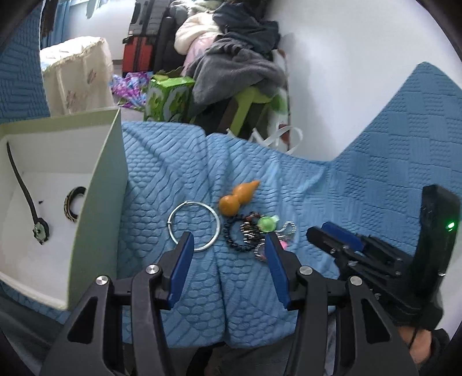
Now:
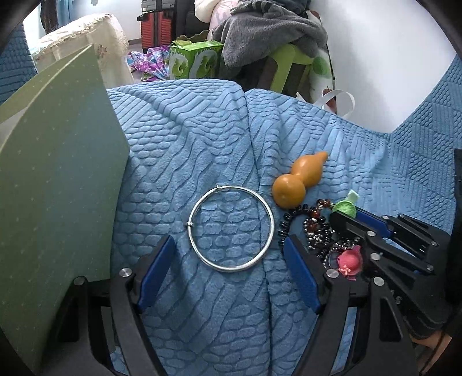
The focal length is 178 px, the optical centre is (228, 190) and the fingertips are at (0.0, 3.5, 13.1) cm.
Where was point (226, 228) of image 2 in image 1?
[190, 226]
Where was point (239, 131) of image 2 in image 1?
[200, 167]
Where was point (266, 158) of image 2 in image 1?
[216, 185]
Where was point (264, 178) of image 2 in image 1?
[214, 198]
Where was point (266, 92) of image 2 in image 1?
[221, 136]
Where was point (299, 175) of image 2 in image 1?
[236, 196]
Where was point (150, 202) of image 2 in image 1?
[143, 210]
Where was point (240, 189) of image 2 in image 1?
[199, 204]
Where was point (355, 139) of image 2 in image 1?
[292, 169]
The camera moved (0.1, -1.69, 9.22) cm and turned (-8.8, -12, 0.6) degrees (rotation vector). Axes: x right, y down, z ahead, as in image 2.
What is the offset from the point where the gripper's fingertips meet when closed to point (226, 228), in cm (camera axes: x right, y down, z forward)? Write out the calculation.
Same point in image 1: (190, 226)
Lens distortion: small
With the camera's turn undone = (190, 226) rotated by (8.8, 12, -0.6) degrees = (228, 198)
Shift in y = 198 - 228 = -30 px
Pixels from centre = 198 - 190 = 8 px
Depth = (focal length · move down - pixels from centre · move ahead) / shift = (178 · (-1.69) - 8 · 9.22) / (-30) = (-300.82 - 73.76) / (-30) = -374.58 / (-30) = 12.5 cm
Right of the camera = (x - centre x) · depth / focal length = (226 - 228) · 12.5 / 178 = -0.1 cm
Down from the camera = (y - centre y) · depth / focal length = (228 - 190) · 12.5 / 178 = 2.7 cm
From the fingertips = (right, down, depth) - fingertips = (-0.1, 2.7, 12.5) - (0.0, 3.5, 13.1) = (-0.1, -0.8, -0.6) cm
Between the fingers? yes
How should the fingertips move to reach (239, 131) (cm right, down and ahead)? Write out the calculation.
Same point in image 1: (200, 167)
Lens distortion: small
With the camera's turn undone = (200, 167) rotated by (8.8, 12, -0.6) degrees = (237, 139)
Shift in y = 139 - 131 = 8 px, too small to triangulate
Estimated depth ≈ 16.5 cm
Right of the camera ≈ 1.0 cm
Down from the camera ≈ -5.7 cm
From the fingertips = (right, down, depth) - fingertips = (1.0, -5.7, 16.5) - (0.0, 3.5, 13.1) = (1.0, -9.2, 3.4) cm
Between the fingers? no
